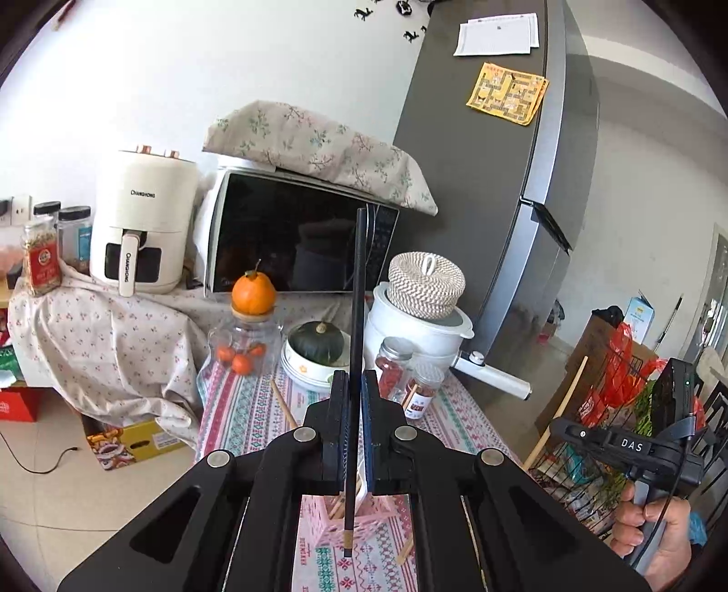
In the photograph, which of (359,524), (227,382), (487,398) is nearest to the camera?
(359,524)

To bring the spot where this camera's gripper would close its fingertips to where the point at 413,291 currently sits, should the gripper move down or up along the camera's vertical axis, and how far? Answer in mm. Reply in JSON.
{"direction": "up", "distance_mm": 64}

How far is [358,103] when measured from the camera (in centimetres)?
83.4

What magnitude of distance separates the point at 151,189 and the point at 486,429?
0.87 m

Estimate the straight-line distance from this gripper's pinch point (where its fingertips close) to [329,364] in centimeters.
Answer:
40.7

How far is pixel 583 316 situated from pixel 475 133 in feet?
8.65

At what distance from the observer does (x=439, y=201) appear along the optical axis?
824mm

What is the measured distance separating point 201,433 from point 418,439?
0.42 metres

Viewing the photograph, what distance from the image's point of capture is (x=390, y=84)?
33.36 inches

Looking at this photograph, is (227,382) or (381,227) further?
(381,227)

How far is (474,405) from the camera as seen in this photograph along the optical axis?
62.8 cm

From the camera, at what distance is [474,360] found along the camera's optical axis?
23.46 inches

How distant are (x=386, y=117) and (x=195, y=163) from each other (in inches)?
31.09

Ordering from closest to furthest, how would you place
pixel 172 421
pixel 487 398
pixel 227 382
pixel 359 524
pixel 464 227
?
pixel 359 524
pixel 227 382
pixel 172 421
pixel 464 227
pixel 487 398

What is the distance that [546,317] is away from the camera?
4.151ft

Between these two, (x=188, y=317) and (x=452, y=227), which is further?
(x=452, y=227)

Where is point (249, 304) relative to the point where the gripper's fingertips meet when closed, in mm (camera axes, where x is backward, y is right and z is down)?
(-335, -186, -40)

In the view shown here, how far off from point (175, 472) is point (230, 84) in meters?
1.08

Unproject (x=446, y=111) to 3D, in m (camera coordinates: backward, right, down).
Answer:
(-0.753, 0.313, -0.675)

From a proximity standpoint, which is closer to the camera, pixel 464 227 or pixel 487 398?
pixel 464 227

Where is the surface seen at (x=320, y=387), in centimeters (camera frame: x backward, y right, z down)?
(-51.2, -6.7, 15.2)

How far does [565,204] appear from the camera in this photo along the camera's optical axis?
0.71 metres

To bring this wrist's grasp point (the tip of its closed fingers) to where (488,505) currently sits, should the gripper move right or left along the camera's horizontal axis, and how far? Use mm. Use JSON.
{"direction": "right", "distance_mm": 31}

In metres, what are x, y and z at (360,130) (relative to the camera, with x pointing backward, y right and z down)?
(-0.897, 0.016, -0.664)

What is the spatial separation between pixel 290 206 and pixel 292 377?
1.134ft

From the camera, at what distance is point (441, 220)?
0.83 m

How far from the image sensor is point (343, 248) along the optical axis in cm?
68.5
